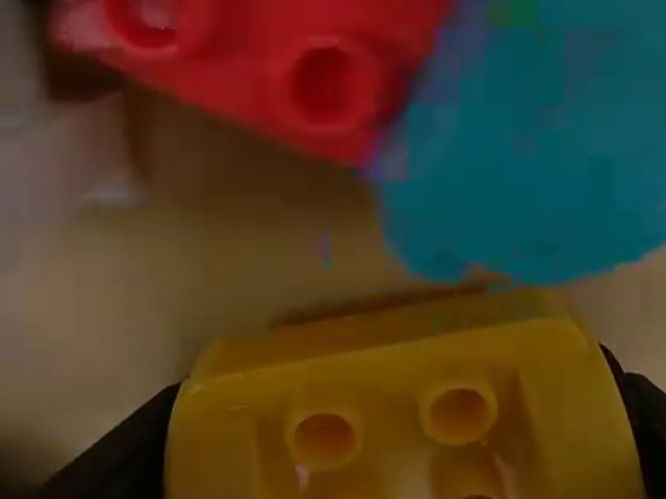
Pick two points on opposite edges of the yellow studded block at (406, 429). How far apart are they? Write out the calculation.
True span ≈ 5.5 cm
Edge pixels: (169, 429), (629, 429)
Apparent span = 629 − 169 = 460 px
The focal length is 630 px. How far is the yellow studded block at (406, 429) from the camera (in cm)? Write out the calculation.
Distance from the camera = focal length × true span ÷ apparent span = 630 × 5.5 ÷ 460 = 7.5 cm
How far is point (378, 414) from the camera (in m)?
0.079
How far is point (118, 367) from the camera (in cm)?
9.8
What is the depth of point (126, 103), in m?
0.082
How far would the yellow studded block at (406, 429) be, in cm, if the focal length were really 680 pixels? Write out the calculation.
Distance from the camera = focal length × true span ÷ apparent span = 680 × 5.5 ÷ 460 = 8.1 cm
